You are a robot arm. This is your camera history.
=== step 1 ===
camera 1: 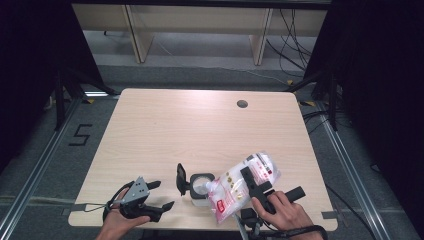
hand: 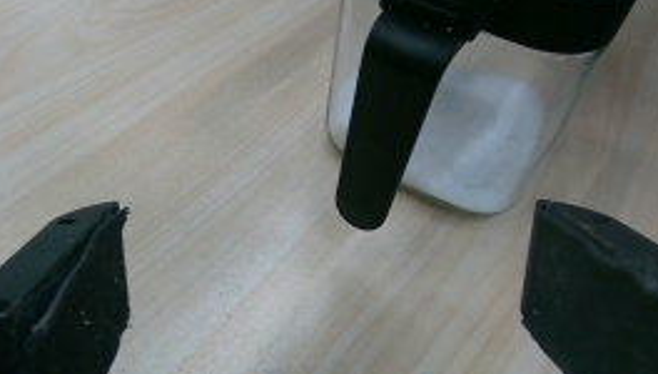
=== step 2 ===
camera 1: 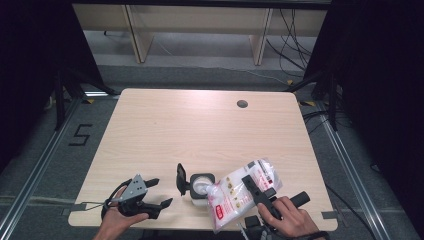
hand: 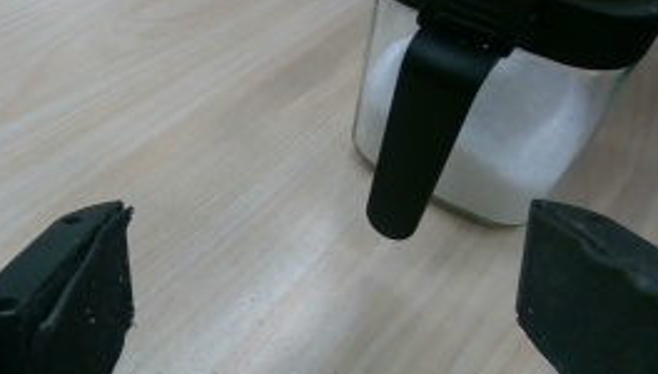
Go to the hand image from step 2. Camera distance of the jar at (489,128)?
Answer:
about 160 millimeters
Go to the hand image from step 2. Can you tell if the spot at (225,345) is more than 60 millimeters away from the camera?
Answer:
yes
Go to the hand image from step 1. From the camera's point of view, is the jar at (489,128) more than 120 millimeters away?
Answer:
yes
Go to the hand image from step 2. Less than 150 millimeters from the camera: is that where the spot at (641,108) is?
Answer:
no
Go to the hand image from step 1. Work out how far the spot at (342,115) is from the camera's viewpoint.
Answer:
about 181 millimeters
